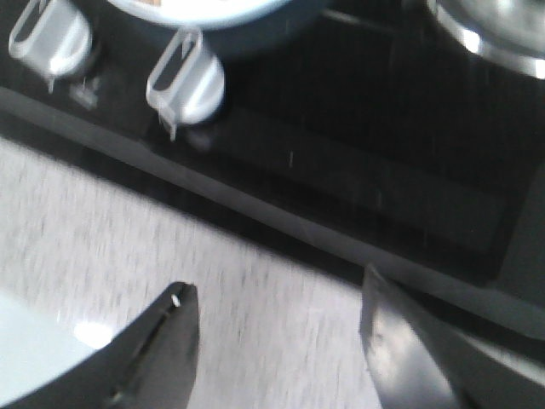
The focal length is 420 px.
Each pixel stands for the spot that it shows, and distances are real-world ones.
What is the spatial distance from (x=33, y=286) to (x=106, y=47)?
0.158m

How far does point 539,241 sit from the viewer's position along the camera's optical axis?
20.9 cm

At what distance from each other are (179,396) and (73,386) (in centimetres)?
3.5

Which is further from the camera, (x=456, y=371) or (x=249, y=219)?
(x=249, y=219)

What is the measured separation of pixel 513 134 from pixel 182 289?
0.200 meters

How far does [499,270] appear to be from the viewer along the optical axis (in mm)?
209

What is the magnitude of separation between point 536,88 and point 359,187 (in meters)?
0.108

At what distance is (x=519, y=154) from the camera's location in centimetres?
22.1

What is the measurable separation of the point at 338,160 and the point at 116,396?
189 mm

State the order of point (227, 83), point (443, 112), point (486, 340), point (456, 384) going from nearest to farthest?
1. point (456, 384)
2. point (486, 340)
3. point (443, 112)
4. point (227, 83)

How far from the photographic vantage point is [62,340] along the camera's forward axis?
0.241m

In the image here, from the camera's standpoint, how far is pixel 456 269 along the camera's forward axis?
0.697 ft

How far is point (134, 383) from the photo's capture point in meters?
0.070

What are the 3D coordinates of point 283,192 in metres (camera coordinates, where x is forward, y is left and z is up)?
(0.237, -0.008, 0.001)

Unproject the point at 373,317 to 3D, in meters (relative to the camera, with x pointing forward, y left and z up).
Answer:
(0.102, -0.025, -0.030)

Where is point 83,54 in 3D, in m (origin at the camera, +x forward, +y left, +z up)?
(0.268, 0.118, 0.088)

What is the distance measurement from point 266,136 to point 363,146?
0.056 m

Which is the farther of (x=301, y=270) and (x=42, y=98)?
(x=42, y=98)

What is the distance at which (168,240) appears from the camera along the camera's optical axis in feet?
0.802

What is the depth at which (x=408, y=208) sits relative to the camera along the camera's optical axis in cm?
22.3

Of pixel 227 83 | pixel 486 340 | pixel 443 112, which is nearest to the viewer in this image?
pixel 486 340

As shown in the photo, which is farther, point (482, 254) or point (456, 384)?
point (482, 254)

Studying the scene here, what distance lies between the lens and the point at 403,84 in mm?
241
